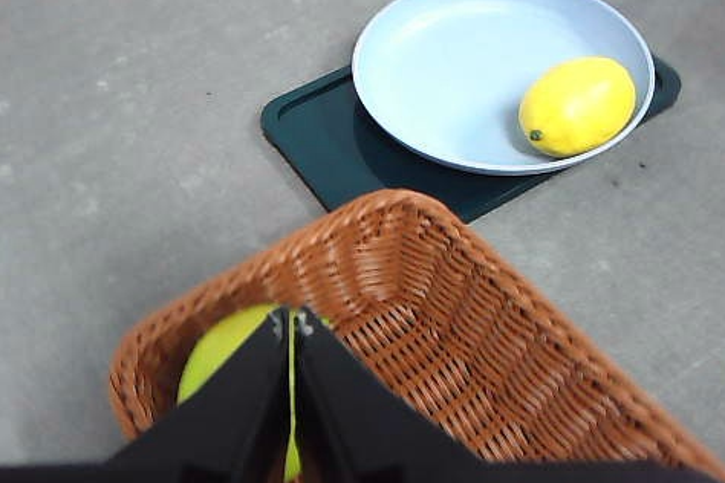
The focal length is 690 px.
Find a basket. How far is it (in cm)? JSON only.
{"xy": [418, 295], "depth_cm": 39.9}
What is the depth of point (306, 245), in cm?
37.2
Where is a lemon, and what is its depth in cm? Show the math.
Pixel: (577, 106)
Edges: (523, 132), (631, 78)
Size in pixels = √((631 - 523)² + (132 - 78)²) = 121 px
True size ≈ 7.2 cm
Distance = focal length · true size / size in pixels = 690 · 7.2 / 121 = 41.1 cm
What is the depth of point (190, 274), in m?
0.446
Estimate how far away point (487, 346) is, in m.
0.361
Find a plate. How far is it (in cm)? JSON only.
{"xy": [448, 58], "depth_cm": 54.2}
